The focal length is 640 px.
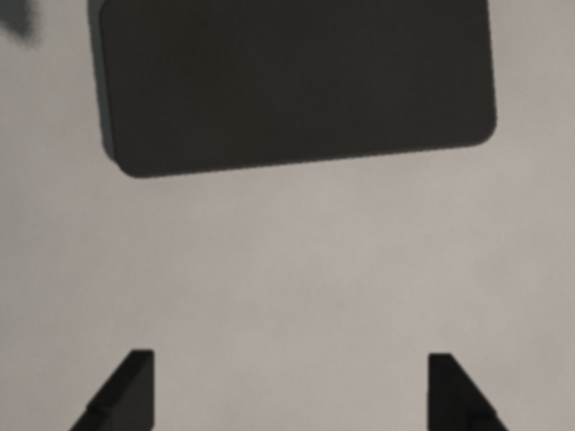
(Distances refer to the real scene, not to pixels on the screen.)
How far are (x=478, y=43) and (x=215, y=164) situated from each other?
0.12 meters

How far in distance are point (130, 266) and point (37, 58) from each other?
0.313 feet

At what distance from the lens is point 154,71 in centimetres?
25.7

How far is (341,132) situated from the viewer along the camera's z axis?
25.9 centimetres

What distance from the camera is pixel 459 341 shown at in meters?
0.28

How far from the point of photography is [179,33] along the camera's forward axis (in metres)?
0.26

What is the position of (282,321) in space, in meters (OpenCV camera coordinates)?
(-0.002, 0.045, 0.276)

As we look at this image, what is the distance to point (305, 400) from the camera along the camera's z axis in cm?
28.0

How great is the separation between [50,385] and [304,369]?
110 mm

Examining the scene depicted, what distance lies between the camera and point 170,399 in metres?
0.28

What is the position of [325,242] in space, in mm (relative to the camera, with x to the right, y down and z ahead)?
(16, 11, 272)

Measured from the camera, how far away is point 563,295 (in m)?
0.27

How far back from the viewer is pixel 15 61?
26.4 cm
